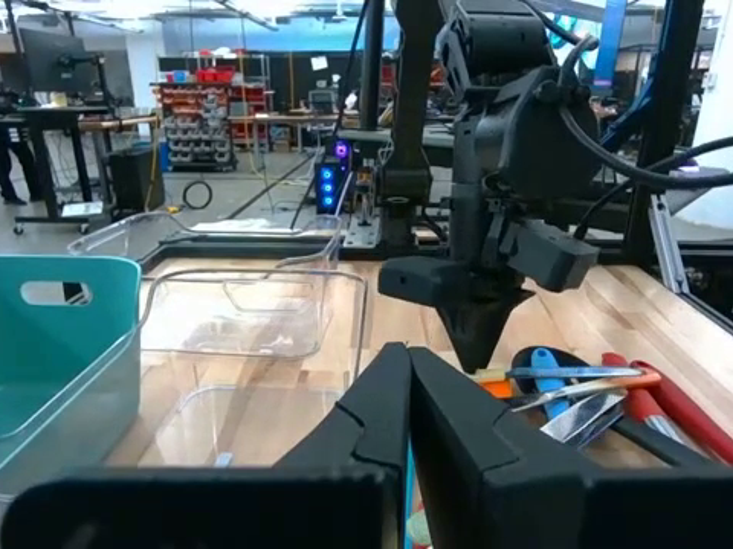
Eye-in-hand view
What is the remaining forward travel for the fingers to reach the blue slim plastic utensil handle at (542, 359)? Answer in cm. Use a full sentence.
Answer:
The gripper's remaining advance to be level with the blue slim plastic utensil handle at (542, 359) is 30.3 cm.
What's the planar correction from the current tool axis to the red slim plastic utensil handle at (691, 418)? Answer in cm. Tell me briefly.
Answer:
Move 24.0 cm to the right and 17.2 cm down.
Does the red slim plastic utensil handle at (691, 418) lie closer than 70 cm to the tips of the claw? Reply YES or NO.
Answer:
YES.
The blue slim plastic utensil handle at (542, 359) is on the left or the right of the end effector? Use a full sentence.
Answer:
To grasp the blue slim plastic utensil handle at (542, 359), the jaws have to slide right.
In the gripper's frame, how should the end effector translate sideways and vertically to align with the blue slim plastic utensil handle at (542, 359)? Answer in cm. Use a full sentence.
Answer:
Move the gripper 15.4 cm to the right and 16.7 cm down.
